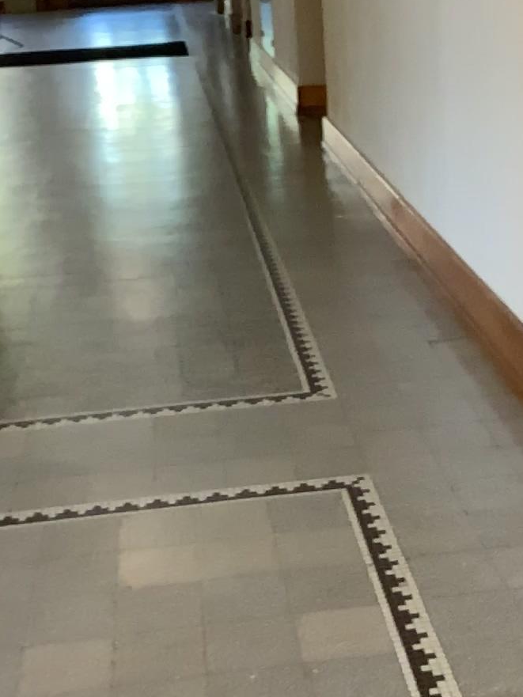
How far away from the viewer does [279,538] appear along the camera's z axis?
3.27 m

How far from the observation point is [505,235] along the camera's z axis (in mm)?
4254

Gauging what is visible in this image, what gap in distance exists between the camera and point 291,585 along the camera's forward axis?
3038 mm

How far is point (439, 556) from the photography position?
311 cm

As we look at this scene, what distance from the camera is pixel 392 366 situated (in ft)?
14.4

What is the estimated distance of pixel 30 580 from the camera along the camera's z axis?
315cm

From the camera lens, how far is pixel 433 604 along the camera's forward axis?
9.49 ft
